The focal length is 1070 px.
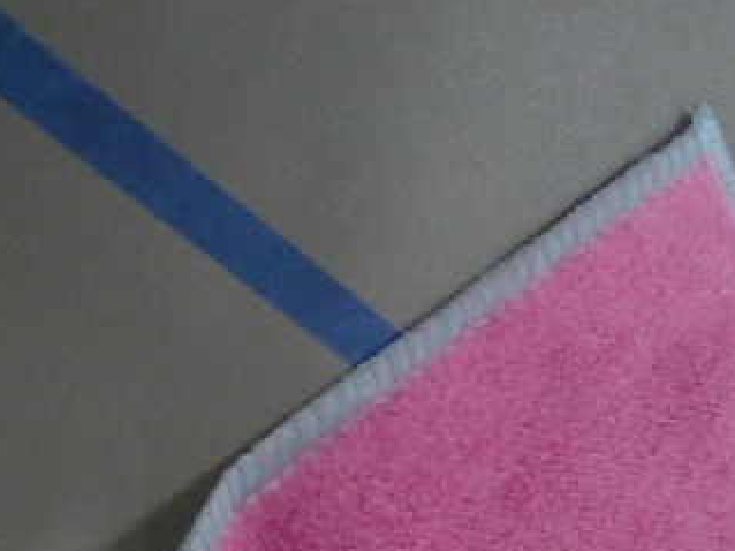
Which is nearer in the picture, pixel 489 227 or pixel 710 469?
pixel 489 227

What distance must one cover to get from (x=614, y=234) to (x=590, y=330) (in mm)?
19

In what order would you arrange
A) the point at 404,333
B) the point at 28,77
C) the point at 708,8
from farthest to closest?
the point at 708,8, the point at 404,333, the point at 28,77

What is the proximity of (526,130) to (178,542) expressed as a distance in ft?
0.320

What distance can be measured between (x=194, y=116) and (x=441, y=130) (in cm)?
4.5

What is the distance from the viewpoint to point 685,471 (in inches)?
8.64

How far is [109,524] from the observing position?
174 mm

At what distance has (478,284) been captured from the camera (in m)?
0.199

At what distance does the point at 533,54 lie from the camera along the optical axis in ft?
0.661

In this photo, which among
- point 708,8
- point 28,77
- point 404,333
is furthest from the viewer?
point 708,8

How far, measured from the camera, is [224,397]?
18.1cm

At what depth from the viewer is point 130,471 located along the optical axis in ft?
0.576

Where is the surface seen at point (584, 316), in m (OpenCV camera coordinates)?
(0.042, 0.008, 0.208)

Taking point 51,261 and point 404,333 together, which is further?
point 404,333

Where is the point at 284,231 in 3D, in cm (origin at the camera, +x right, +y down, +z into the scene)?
(-1.4, -0.7, 18.4)

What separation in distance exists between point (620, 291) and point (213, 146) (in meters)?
0.085

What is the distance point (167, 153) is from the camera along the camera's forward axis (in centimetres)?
17.6

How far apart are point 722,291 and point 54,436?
0.445 feet

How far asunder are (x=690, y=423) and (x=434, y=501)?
0.198 feet

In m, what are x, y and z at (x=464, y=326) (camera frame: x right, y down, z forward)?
(0.018, 0.009, 0.197)

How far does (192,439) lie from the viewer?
17.9cm

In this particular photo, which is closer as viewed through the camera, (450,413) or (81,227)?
(81,227)

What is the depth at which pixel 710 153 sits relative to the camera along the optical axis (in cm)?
21.9
